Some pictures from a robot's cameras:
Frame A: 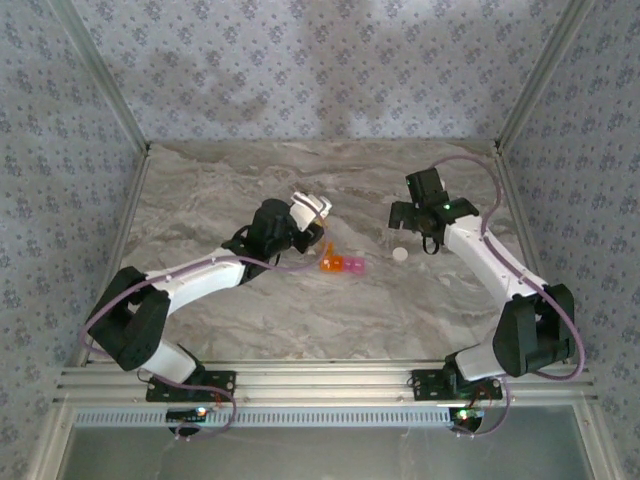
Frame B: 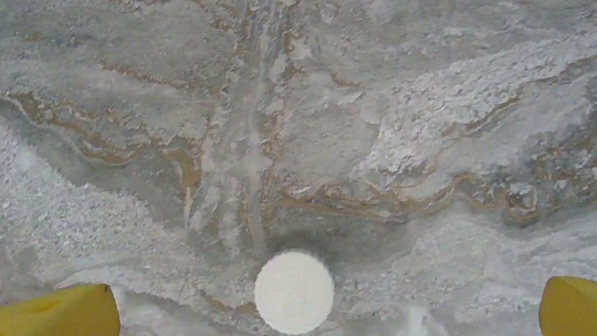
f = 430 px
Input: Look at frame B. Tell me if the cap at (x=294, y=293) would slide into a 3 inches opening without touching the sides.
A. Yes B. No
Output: A
